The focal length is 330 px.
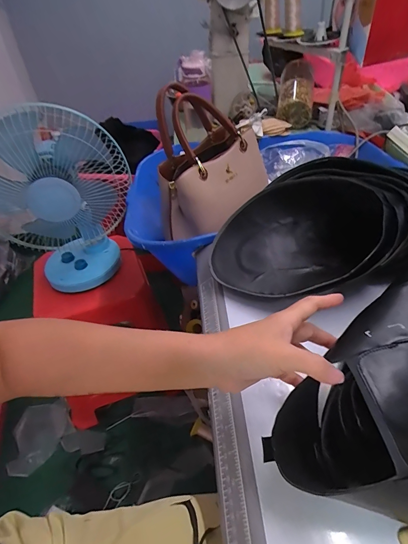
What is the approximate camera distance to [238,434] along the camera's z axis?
33.5cm

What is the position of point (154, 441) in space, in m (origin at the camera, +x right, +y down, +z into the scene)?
(-0.159, 0.544, 1.053)

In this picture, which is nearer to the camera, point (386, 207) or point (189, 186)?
point (386, 207)

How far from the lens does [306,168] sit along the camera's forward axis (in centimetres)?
49.6

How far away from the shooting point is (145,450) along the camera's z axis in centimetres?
103.5

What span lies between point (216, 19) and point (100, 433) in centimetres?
126.9

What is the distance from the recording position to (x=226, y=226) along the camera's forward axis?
503 millimetres

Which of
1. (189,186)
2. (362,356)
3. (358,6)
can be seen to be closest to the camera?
(362,356)

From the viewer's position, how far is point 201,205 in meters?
0.652

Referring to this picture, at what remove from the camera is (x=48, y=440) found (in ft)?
3.513

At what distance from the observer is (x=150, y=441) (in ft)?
3.459

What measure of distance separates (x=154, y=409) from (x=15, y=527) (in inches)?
30.21

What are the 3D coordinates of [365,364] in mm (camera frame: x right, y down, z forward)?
(124, 71, 251)

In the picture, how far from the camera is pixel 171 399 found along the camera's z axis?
1.166 m

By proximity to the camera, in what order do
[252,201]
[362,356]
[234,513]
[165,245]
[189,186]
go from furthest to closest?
1. [189,186]
2. [165,245]
3. [252,201]
4. [234,513]
5. [362,356]

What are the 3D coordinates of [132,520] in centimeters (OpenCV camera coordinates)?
(-8.1, 28.1, 37.0)

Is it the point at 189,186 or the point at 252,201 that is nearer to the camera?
the point at 252,201

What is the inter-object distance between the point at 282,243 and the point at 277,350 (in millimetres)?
266

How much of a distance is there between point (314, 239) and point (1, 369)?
1.381 feet

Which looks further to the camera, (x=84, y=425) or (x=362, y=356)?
(x=84, y=425)

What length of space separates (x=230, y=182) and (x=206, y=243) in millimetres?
188

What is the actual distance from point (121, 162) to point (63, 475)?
36.58 inches

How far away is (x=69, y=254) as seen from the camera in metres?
0.931
